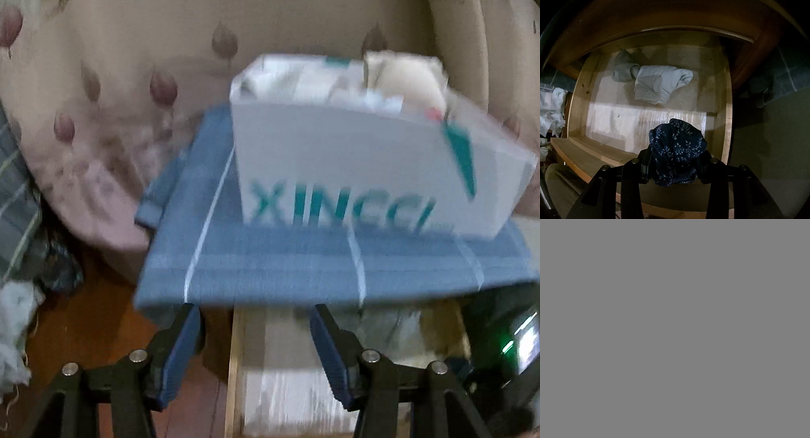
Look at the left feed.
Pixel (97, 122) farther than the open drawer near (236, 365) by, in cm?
12.9 centimetres.
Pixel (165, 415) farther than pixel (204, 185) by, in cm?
16.5 centimetres.
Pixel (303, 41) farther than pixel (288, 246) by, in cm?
18.9 centimetres.
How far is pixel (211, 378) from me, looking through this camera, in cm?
The camera is 50.5 centimetres from pixel (211, 378).
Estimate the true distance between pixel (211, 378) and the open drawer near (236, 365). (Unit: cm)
About 34.7 centimetres, straight-line.
